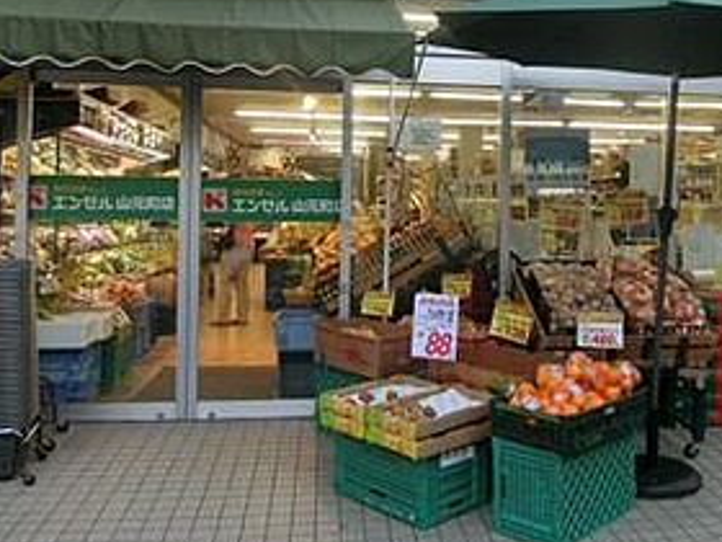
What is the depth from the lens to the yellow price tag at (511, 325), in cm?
602.5
